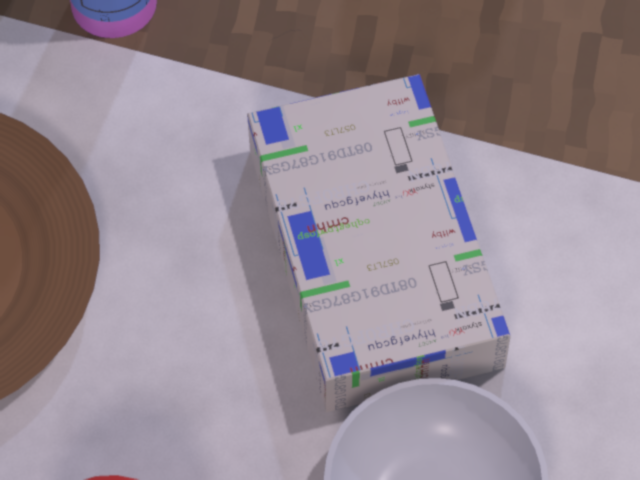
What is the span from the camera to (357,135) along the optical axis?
101.7 cm

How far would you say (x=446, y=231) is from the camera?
38.94 inches

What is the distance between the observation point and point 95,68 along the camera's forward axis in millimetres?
1085

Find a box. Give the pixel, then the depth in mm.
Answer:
[376, 241], 987 mm

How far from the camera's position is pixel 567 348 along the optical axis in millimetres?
998

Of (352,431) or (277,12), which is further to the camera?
(277,12)

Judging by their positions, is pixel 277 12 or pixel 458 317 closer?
pixel 458 317

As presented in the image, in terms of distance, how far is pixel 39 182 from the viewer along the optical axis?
1036mm

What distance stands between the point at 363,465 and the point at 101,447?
129mm

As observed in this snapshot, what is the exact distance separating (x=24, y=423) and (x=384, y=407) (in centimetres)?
17.9

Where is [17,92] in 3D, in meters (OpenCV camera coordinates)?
(-0.164, -0.080, 1.077)

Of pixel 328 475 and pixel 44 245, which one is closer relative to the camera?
pixel 328 475

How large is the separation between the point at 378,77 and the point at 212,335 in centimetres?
17.9

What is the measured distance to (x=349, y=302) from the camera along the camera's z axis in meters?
0.970

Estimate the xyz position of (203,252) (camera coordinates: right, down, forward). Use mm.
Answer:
(-60, 6, 1027)

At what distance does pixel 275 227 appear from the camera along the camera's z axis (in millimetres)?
1017

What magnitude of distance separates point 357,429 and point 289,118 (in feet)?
0.563

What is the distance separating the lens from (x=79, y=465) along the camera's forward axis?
0.970 metres
